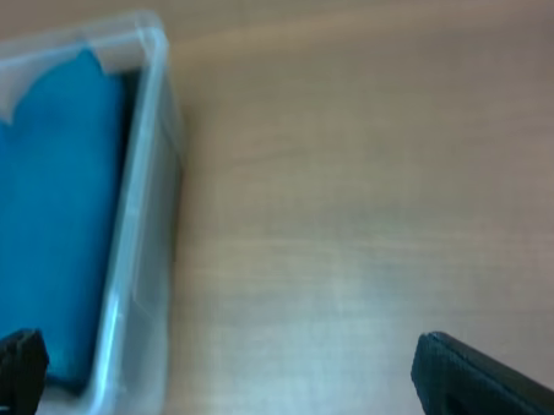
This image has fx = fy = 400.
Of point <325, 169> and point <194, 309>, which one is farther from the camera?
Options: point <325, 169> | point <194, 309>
point <325, 169>

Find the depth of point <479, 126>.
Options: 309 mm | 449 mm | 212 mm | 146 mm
449 mm

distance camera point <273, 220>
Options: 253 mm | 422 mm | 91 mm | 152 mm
422 mm

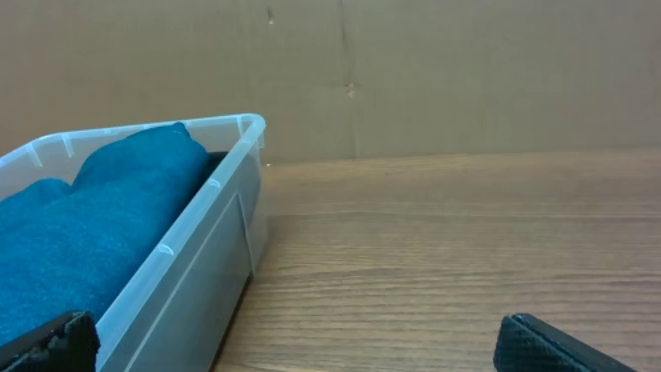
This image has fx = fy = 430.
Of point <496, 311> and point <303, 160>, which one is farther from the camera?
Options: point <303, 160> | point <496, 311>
point <303, 160>

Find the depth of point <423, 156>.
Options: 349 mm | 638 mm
638 mm

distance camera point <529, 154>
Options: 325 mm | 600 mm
600 mm

